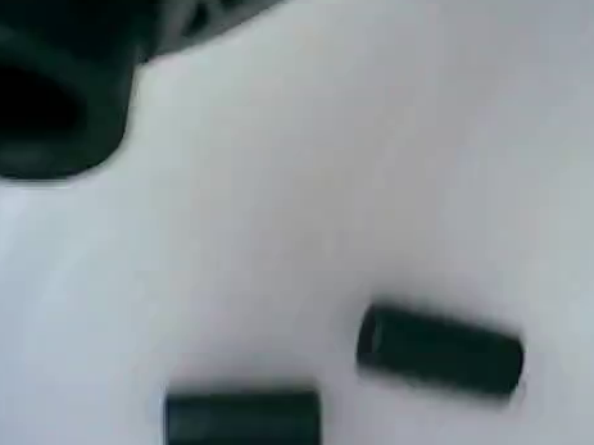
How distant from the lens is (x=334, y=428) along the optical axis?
0.26m

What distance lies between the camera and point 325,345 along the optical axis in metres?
0.28

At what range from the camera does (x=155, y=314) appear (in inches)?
11.19

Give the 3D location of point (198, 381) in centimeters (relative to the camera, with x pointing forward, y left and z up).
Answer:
(27.2, 4.5, -7.3)

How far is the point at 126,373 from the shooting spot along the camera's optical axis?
0.900 feet

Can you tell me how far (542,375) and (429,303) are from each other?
62mm

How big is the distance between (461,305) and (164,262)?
0.487 ft

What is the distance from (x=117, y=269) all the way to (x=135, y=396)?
62mm

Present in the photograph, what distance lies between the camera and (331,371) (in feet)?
0.90

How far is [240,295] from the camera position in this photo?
11.30 inches

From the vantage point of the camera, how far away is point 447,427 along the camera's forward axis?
0.26 m

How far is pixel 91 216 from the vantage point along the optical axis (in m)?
0.30

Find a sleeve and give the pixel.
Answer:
(18,103)

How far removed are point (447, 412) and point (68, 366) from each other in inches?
6.92

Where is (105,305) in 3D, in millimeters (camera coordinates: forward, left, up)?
(286, 92, -40)
